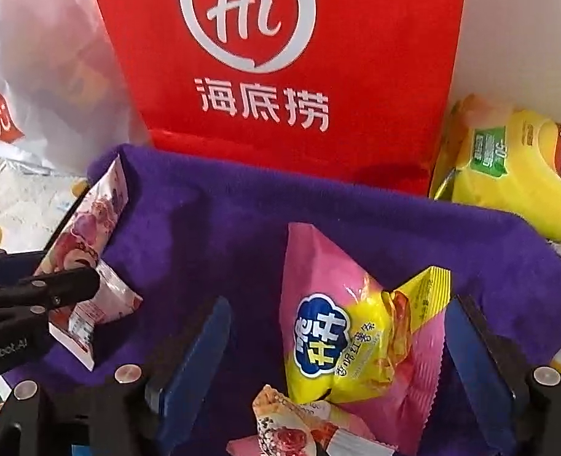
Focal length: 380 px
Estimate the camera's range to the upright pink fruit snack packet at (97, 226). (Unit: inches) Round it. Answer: 8 inches.
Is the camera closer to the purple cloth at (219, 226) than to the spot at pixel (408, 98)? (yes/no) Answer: No.
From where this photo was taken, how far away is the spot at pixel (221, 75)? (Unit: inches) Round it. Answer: 9 inches.
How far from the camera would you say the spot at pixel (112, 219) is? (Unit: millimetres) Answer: 227 millimetres.
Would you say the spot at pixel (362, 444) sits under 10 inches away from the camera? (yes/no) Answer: Yes.
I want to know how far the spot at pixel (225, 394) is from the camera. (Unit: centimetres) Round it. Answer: 21 centimetres.
